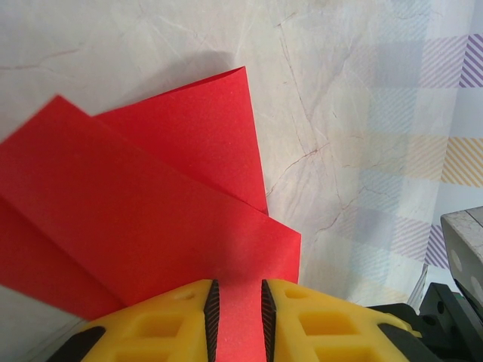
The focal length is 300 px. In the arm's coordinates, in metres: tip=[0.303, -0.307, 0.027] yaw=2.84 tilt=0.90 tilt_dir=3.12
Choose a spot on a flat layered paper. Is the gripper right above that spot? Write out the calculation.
Flat layered paper: at (152, 204)
Going straight down, the gripper lands at: (225, 287)
Error right in the picture ≈ -0.024 m
Error up in the picture ≈ 0.034 m
Picture right, in the arm's axes = (cos(yaw), sin(yaw)) = (cos(2.84), sin(2.84)) = (-0.955, 0.297)
Picture up, in the arm's axes = (-sin(yaw), cos(yaw)) = (-0.297, -0.955)
Move = error right · picture right + error up · picture up = -0.024 · (-0.955, 0.297) + 0.034 · (-0.297, -0.955) = (0.013, -0.040) m
Goal = tip + move = (0.303, -0.307) + (0.013, -0.040) = (0.316, -0.347) m
Length of the move = √(0.013² + (-0.040)²) = 0.042 m
Lined up (within 0.02 m)? 0.042 ≥ 0.02, so no
